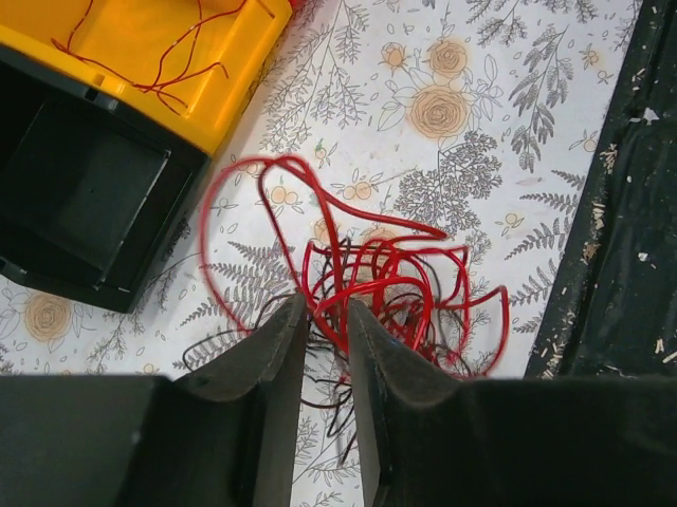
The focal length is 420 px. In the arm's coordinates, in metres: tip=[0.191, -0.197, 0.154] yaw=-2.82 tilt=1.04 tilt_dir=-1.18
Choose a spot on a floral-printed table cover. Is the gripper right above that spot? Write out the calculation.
Floral-printed table cover: at (450, 115)
Spot straight below the gripper: (351, 315)
Error right in the image ≈ 0.070 m
Error up in the image ≈ 0.140 m
Image right, in the arm's axes = (cos(yaw), sin(yaw)) = (cos(-2.82), sin(-2.82)) = (-0.949, -0.316)
Image up, in the arm's axes = (-sin(yaw), cos(yaw)) = (0.316, -0.949)
Move = error right × image right + error up × image up = 0.070 × (-0.949, -0.316) + 0.140 × (0.316, -0.949) = (-0.022, -0.155) m
New position = tip + move = (0.191, -0.197) + (-0.022, -0.155) = (0.169, -0.352) m
Length of the move = √((-0.022)² + (-0.155)²) = 0.157 m
Lined up (within 0.02 m)? 0.157 ≥ 0.02, so no
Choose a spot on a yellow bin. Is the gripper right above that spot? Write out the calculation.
Yellow bin: at (121, 39)
Spot straight below the gripper: (351, 315)
Error right in the image ≈ -0.184 m
Error up in the image ≈ 0.219 m
Image right, in the arm's axes = (cos(yaw), sin(yaw)) = (cos(-2.82), sin(-2.82)) = (-0.949, -0.316)
Image up, in the arm's axes = (-sin(yaw), cos(yaw)) = (0.316, -0.949)
Move = error right × image right + error up × image up = -0.184 × (-0.949, -0.316) + 0.219 × (0.316, -0.949) = (0.244, -0.150) m
New position = tip + move = (0.191, -0.197) + (0.244, -0.150) = (0.435, -0.347) m
Length of the move = √(0.244² + (-0.150)²) = 0.286 m
Lined up (within 0.02 m)? 0.286 ≥ 0.02, so no
